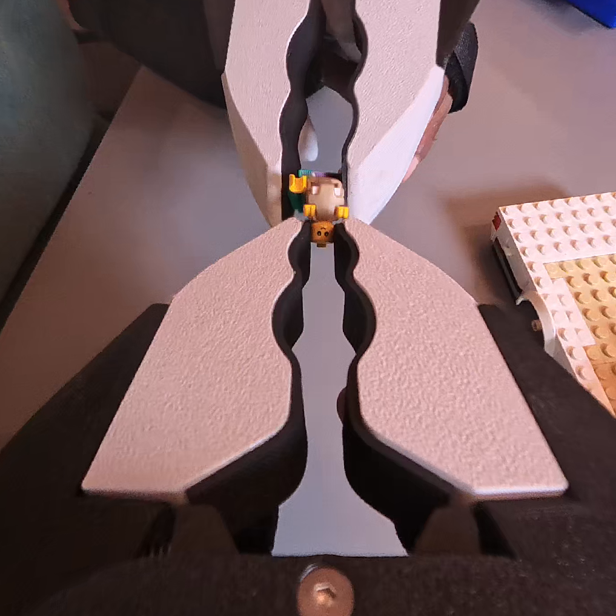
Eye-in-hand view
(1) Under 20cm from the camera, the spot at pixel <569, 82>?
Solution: Nope.
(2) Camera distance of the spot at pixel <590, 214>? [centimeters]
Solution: It's about 22.2cm away.
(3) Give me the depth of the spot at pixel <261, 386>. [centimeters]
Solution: Roughly 8.1cm.
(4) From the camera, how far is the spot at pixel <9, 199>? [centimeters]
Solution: Roughly 23.1cm.
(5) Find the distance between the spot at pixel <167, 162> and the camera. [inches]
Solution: The spot at pixel <167, 162> sits about 10.8in away.
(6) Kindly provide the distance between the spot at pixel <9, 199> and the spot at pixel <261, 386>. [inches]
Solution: ~8.3in
